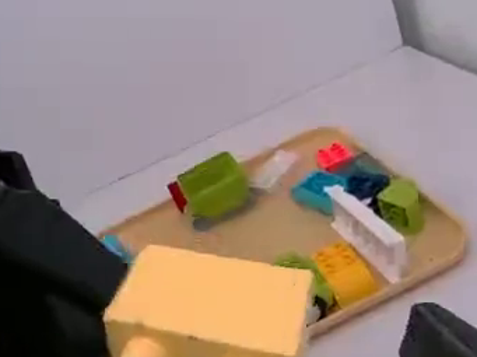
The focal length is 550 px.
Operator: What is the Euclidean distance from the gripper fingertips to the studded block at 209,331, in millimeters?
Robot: My estimate: 10 millimeters.
